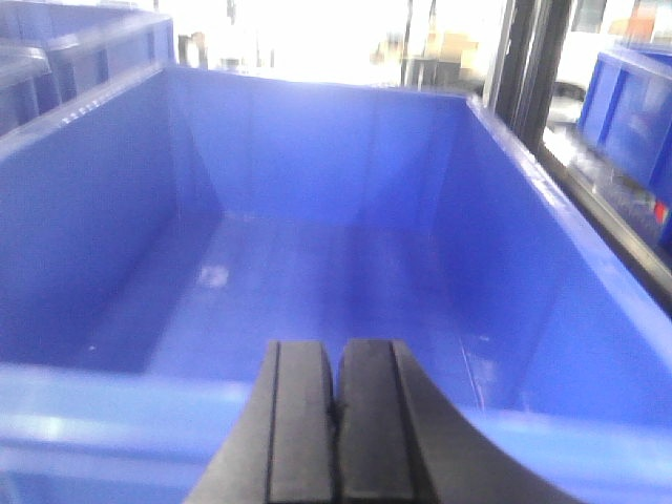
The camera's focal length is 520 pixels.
Query: What's the depth of the surface at (17, 125) in this frame? Give it in meters.
Result: Estimated at 0.552 m.
Query: What's the depth of the surface at (574, 345) in this frame? Give it in meters.
Result: Estimated at 0.270 m.
Query: What's the depth of the surface at (126, 433) in this frame? Give it in meters.
Result: Estimated at 0.157 m.
Query: What's the depth of the surface at (112, 105) in this frame? Give it in meters.
Result: Estimated at 0.436 m.
Query: What's the depth of the surface at (47, 330) in this frame? Give it in meters.
Result: Estimated at 0.363 m.
Query: What's the depth of the surface at (473, 153) in this frame? Give it in meters.
Result: Estimated at 0.493 m.
